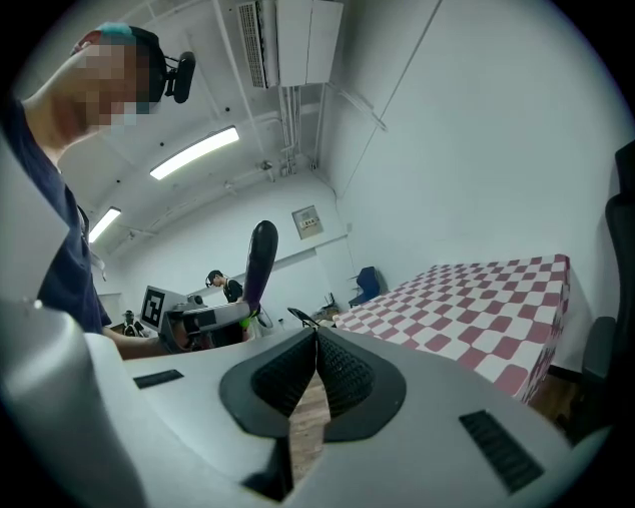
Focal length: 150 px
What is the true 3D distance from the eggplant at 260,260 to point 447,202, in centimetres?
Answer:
123.4
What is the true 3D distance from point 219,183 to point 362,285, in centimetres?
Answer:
311.6
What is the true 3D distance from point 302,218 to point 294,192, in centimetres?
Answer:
56.4
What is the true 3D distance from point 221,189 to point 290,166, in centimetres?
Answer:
143.0
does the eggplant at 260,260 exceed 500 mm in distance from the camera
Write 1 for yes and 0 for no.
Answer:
0
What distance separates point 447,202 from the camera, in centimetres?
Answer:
84.1
